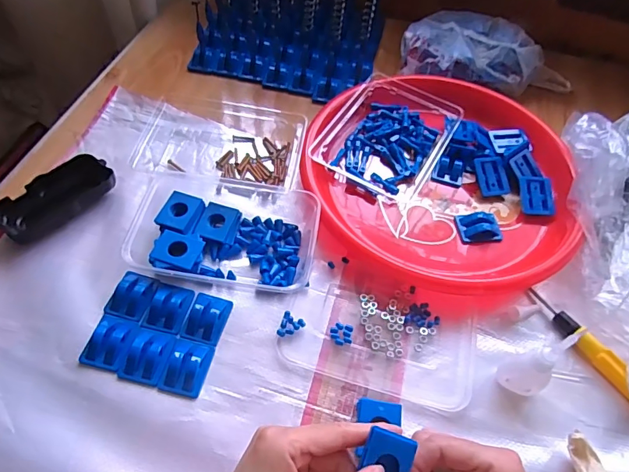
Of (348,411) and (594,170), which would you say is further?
(594,170)

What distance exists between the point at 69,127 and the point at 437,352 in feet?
1.588

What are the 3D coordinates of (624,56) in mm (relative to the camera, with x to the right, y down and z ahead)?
(463, -268, 669)

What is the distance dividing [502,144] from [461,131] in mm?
50

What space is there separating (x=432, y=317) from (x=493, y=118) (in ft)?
0.956

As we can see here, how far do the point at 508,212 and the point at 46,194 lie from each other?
0.486m

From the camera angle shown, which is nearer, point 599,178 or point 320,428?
point 320,428

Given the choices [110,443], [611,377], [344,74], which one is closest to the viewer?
[110,443]

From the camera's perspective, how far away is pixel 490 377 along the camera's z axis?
0.382 metres

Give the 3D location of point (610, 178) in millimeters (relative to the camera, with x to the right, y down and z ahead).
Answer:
(270, -52, 409)

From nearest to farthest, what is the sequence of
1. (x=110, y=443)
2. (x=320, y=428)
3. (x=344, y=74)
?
(x=320, y=428) < (x=110, y=443) < (x=344, y=74)

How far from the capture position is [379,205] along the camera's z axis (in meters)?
0.490

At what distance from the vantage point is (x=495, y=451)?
0.935ft

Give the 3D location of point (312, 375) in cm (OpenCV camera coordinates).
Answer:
(-0.2, 11.7, 37.7)

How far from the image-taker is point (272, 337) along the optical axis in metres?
0.394

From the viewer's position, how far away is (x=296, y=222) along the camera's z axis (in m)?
0.467

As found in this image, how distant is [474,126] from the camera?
53.8 cm

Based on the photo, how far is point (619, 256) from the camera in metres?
0.421

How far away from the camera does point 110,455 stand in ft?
1.075

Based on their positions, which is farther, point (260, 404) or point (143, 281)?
point (143, 281)

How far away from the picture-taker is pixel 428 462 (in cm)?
29.1

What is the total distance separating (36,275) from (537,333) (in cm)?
46.3

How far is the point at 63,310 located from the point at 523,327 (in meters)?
0.417
